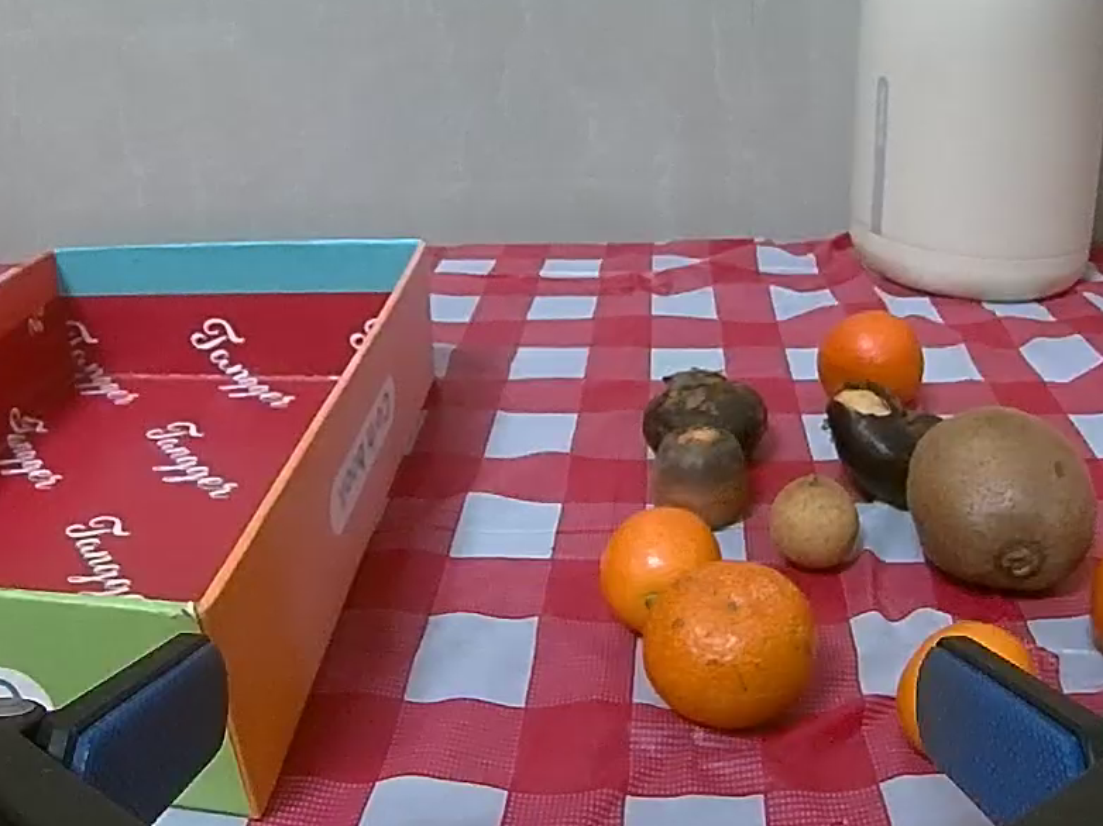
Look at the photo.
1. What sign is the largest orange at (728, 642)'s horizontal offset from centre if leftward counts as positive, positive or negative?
negative
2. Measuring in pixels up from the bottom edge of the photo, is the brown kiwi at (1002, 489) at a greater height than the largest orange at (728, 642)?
yes
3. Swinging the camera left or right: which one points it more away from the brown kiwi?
left
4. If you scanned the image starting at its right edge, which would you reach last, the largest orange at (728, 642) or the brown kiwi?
the largest orange
